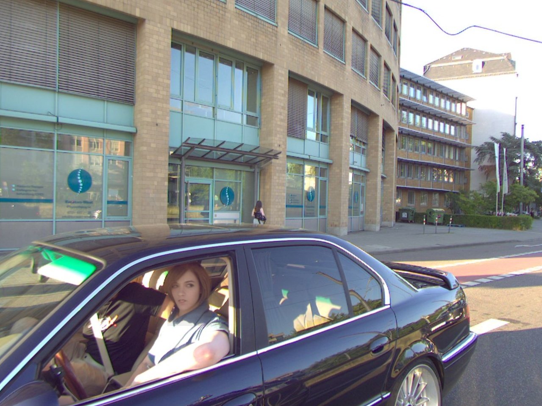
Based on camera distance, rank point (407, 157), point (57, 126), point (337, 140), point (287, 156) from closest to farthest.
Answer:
point (57, 126), point (287, 156), point (337, 140), point (407, 157)

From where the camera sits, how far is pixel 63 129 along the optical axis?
11.9 metres

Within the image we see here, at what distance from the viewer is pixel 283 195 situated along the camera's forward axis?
1706 cm

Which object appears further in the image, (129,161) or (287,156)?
(287,156)

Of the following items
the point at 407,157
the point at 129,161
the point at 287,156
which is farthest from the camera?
the point at 407,157

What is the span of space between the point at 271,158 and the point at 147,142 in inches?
212

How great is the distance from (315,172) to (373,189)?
5273mm

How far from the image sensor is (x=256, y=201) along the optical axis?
14.8 m

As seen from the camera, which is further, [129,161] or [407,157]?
[407,157]

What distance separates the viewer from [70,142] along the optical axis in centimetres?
1436

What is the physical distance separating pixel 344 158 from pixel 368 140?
5.40 m

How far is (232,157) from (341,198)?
7.28m

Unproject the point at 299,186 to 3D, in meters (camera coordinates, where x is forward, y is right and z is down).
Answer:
(19.17, 1.29, -0.70)

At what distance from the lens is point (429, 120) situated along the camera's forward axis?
52.5m

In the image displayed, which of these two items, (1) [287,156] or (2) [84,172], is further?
(1) [287,156]

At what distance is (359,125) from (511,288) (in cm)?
1677

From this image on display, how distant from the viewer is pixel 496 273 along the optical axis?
10.4 m

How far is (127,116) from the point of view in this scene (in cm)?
1317

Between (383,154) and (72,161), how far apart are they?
2260cm

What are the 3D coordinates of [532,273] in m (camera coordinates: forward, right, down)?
(10.57, 6.46, 1.69)

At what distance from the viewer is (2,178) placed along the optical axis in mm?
11071

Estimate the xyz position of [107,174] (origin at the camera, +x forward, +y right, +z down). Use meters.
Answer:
(12.73, -5.00, -0.84)

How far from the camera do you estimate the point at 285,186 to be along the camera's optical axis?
17.4 metres
